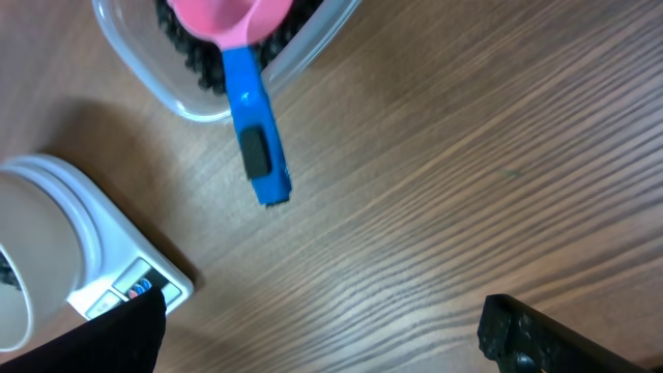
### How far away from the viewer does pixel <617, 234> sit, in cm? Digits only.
22.3

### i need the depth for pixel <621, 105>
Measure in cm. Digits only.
19.8

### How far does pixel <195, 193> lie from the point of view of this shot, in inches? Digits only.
12.0

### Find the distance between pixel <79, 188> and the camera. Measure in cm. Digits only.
31.2

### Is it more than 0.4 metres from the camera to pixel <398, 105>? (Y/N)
N

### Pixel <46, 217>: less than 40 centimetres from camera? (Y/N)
Y

